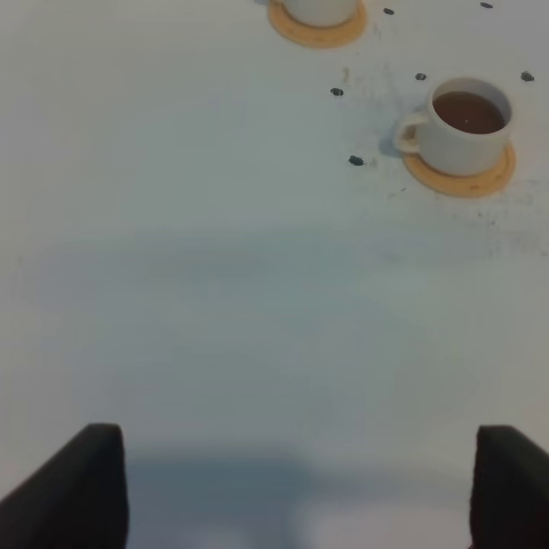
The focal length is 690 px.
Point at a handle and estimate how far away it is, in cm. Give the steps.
Location: (404, 140)
Edges: (403, 151), (418, 111)
Span in pixels = √((418 - 403)² + (151 - 111)²) = 43 px
Real span ≈ 2.7 cm
Distance = focal length × real span / span in pixels = 690 × 2.7 / 43 = 43.3 cm
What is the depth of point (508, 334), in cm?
37.3
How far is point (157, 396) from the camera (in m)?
0.342
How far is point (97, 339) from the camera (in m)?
0.357
